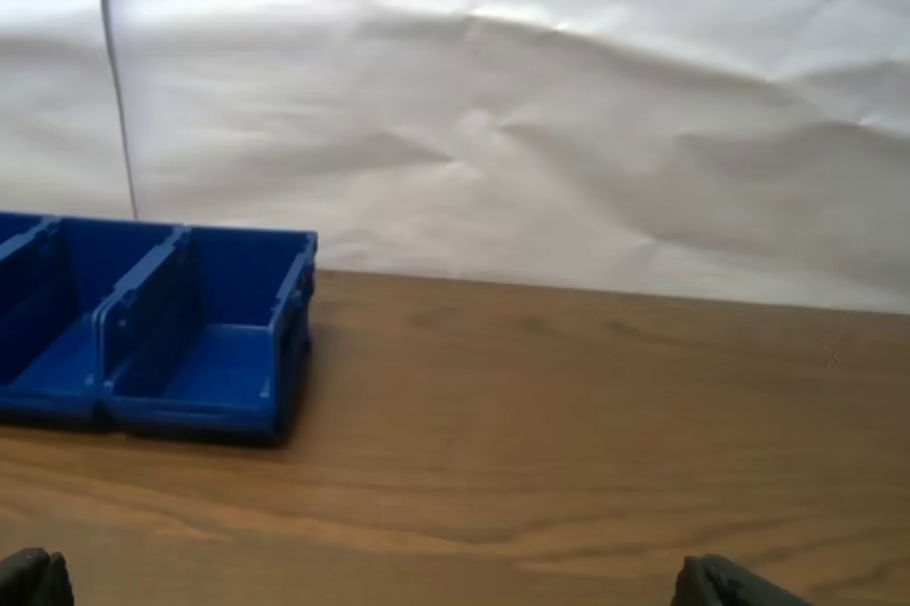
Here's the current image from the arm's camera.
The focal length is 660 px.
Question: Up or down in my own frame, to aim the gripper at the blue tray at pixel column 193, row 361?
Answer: It's down in the gripper's frame.

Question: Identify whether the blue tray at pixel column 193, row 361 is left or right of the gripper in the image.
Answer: Left, that's it.

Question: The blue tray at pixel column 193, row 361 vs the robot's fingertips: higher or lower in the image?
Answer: In the image, the blue tray at pixel column 193, row 361 appears higher than the robot's fingertips.

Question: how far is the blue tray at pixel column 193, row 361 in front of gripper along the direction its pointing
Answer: Roughly 328 mm.

